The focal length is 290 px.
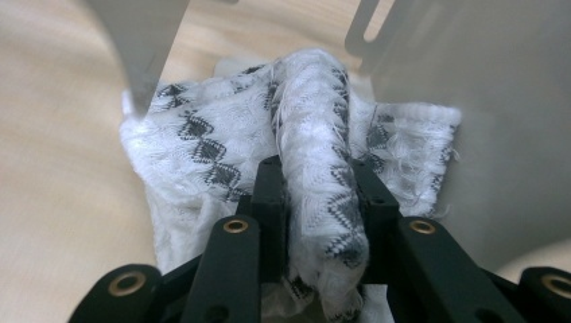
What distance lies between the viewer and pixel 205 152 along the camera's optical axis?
0.333 ft

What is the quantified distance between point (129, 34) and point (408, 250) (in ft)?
0.531

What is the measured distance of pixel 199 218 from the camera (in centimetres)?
8.9

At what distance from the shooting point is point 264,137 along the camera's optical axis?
109 mm

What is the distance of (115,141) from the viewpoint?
109mm

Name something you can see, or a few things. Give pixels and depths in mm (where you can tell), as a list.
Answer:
- wooden table (54, 147): 112 mm
- grey metal plate (485, 135)

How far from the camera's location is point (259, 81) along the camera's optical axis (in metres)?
0.126

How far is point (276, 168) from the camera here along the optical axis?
0.092m

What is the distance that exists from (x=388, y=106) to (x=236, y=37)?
92 millimetres

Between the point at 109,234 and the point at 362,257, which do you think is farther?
the point at 109,234

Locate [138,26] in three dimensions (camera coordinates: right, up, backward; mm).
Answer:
(-78, 72, -154)

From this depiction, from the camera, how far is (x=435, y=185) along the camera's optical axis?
0.112 meters

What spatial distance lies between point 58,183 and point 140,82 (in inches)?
2.13

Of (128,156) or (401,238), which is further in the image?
(128,156)

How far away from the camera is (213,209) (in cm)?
9.1

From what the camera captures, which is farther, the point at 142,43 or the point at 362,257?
the point at 142,43

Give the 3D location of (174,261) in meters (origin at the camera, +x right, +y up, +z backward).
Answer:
(-0.032, -0.029, -0.083)

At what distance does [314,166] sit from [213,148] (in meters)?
0.040
